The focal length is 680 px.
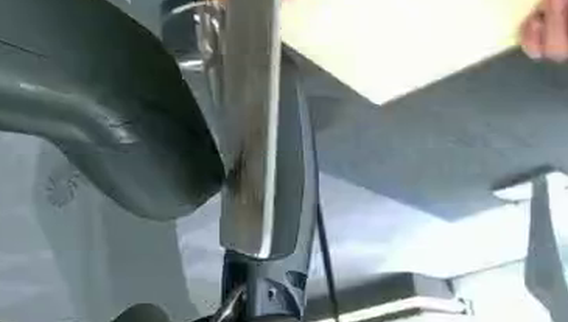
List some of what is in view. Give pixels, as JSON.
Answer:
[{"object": "thin card", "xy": [254, 33]}]

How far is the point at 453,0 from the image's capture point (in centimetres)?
49.7

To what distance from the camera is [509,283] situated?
5.601 metres

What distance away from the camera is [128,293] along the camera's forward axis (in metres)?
1.148

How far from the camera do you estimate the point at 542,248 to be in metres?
3.332

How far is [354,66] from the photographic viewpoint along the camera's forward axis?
1.810 feet

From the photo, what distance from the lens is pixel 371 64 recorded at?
554 mm

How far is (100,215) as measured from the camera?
3.826 ft

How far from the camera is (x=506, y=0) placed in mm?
511
